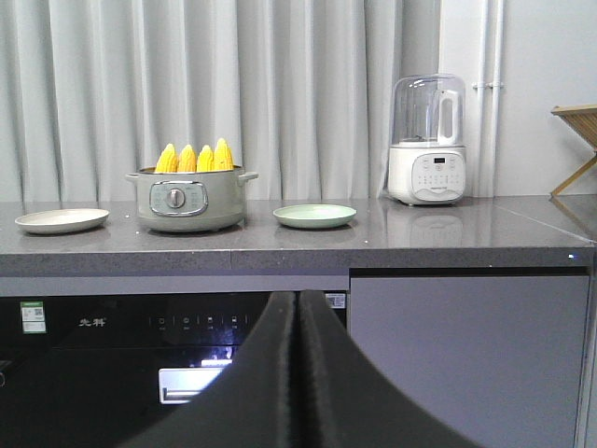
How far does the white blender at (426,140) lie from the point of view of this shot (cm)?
About 134 centimetres from the camera.
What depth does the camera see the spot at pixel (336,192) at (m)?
1.51 metres.
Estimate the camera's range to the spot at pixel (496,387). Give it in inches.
Estimated at 37 inches.
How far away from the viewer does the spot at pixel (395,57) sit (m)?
1.43 metres or so.
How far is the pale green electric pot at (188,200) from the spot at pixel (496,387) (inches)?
It's about 29 inches.
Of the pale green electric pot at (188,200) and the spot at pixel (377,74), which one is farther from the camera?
The spot at pixel (377,74), I'd say.
